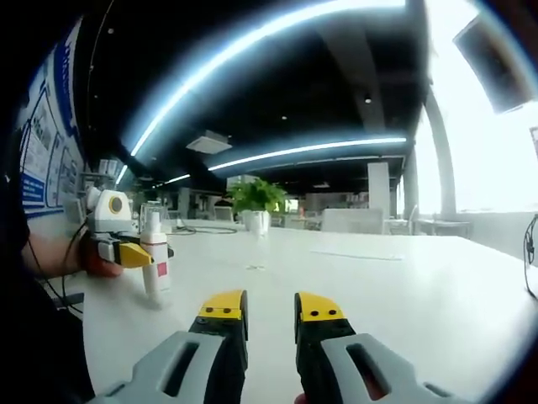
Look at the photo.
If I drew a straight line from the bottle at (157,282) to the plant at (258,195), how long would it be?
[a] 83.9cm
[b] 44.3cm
a

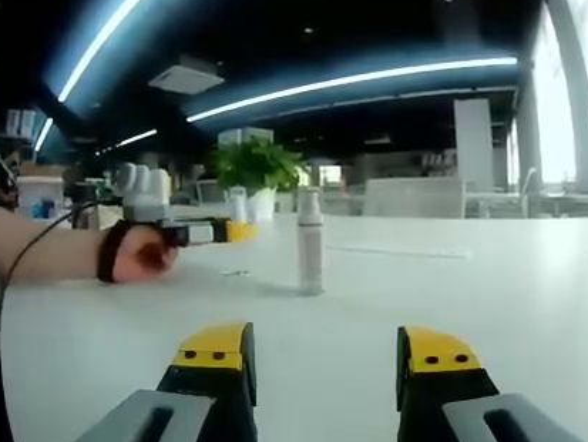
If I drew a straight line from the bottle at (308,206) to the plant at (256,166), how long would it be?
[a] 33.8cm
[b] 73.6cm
b

